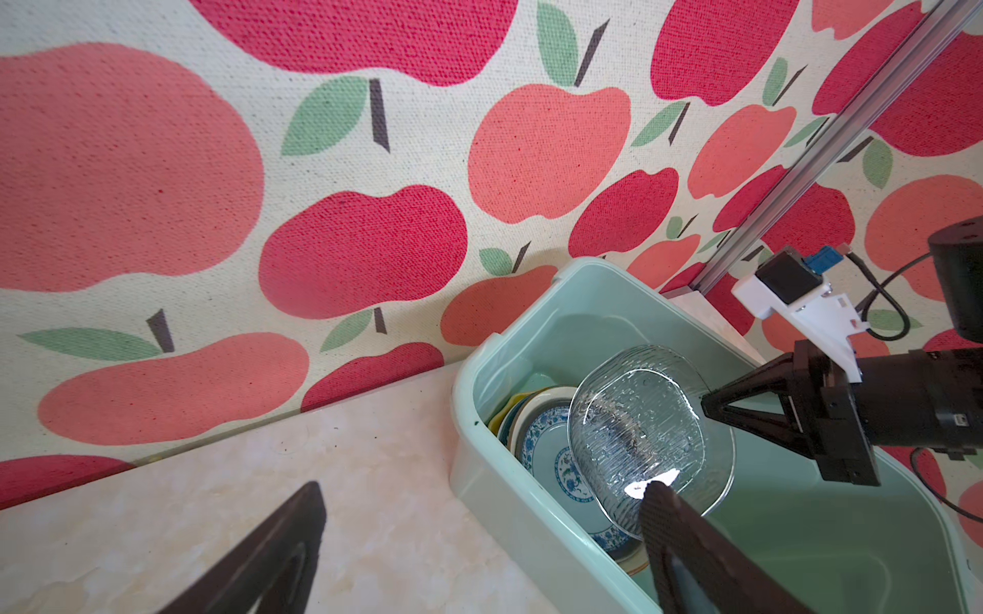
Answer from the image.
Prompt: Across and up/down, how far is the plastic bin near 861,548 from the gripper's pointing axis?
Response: Move the gripper 13.1 in right and 8.9 in down.

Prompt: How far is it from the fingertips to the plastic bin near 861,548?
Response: That's about 16.4 in.

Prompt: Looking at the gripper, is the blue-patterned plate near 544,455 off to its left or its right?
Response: Right, that's it.

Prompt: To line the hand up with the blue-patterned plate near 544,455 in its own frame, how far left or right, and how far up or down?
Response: Shift 2.7 in right and 8.8 in down.

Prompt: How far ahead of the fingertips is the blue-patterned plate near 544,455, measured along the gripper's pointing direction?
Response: Approximately 8.0 in.

